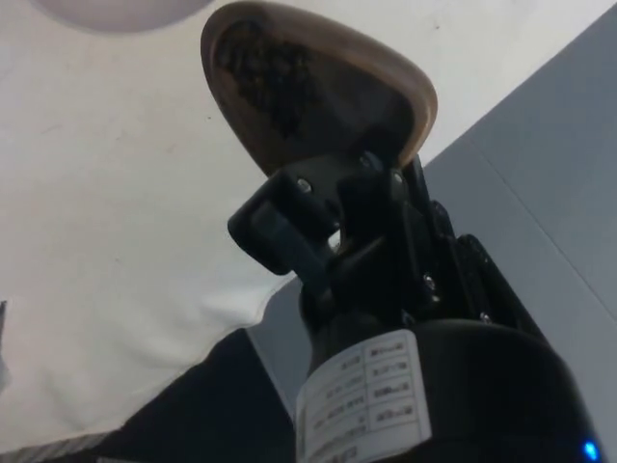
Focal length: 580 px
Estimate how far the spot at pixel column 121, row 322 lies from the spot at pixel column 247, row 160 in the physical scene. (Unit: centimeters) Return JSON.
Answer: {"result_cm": 27}
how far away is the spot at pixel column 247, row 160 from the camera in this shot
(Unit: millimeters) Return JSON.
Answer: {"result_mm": 543}
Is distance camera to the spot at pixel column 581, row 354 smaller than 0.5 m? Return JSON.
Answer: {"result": false}
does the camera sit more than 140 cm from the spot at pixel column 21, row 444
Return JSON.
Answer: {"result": false}
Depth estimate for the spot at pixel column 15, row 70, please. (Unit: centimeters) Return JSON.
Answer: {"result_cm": 34}
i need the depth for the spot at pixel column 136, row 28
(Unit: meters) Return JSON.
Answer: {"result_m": 0.36}
